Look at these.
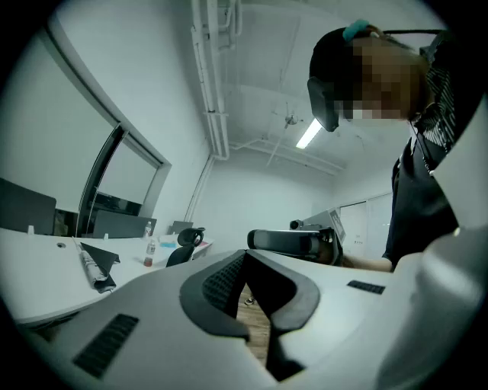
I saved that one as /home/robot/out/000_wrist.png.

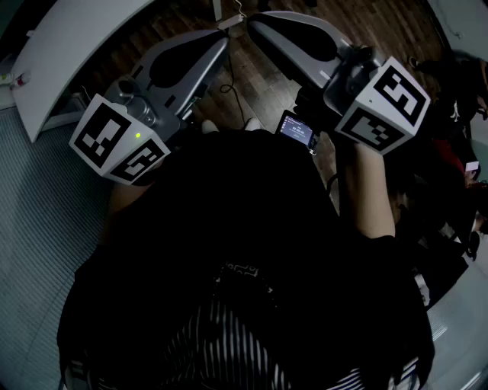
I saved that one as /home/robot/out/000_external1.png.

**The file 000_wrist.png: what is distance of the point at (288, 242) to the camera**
5.4 inches

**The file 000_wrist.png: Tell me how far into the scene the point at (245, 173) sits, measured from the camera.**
96.5 inches

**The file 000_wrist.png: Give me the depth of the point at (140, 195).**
41.9 inches

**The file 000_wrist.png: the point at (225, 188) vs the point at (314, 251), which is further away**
The point at (225, 188)

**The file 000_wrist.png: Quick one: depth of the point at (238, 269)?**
3.6 inches

